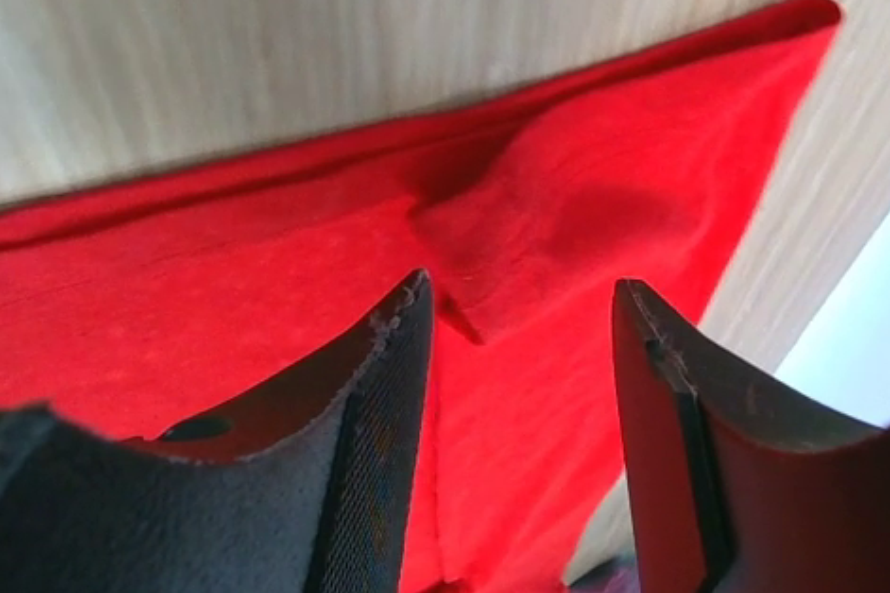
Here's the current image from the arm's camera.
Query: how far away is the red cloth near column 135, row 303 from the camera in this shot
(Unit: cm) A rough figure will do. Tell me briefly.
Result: Estimated at 15 centimeters.
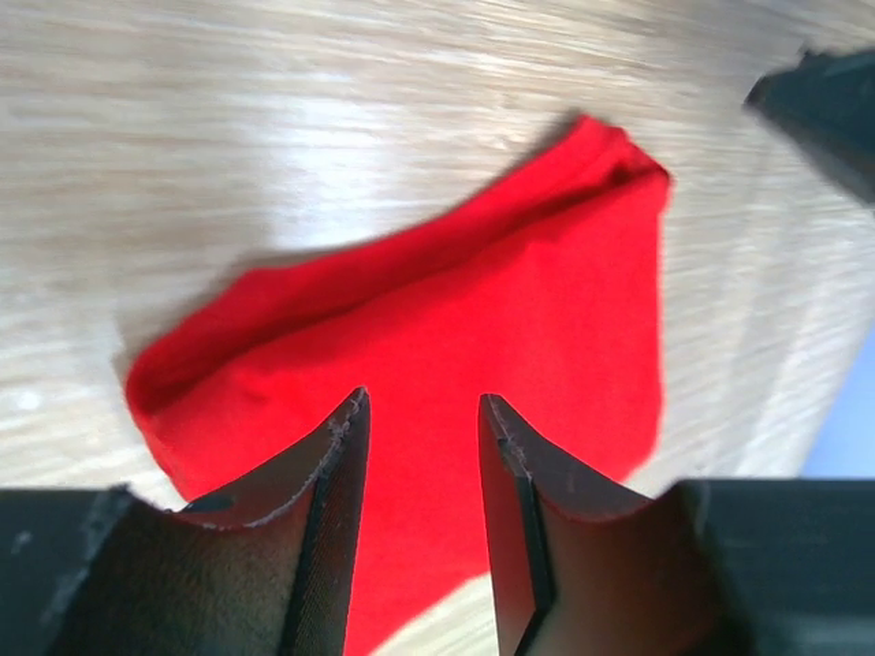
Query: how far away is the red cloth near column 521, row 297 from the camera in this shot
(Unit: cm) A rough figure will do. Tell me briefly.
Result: Estimated at 23 centimeters.
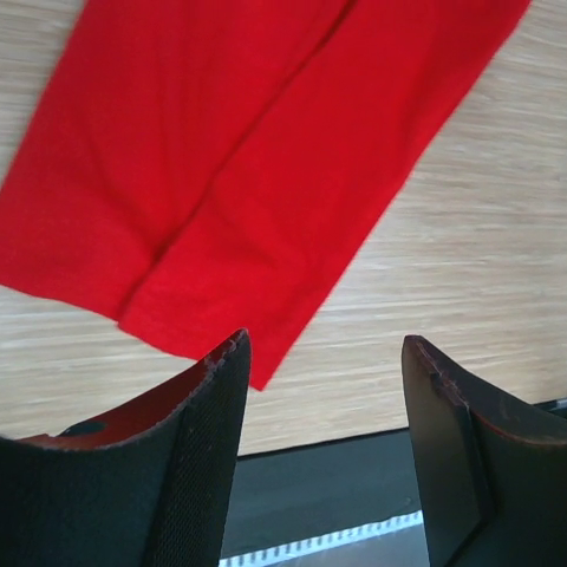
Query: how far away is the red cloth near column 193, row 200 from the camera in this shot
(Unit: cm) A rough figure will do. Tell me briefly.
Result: Estimated at 30 centimeters.
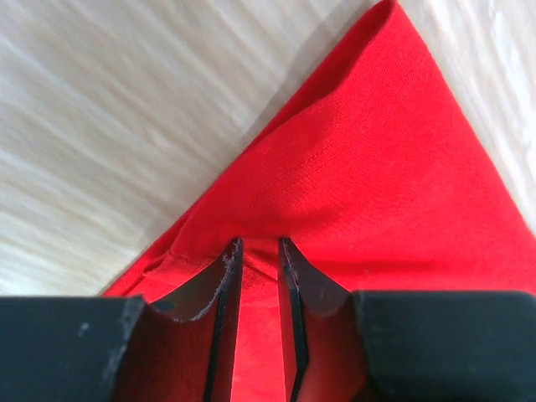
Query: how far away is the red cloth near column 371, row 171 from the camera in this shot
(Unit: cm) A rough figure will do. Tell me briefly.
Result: Estimated at 15 centimeters.
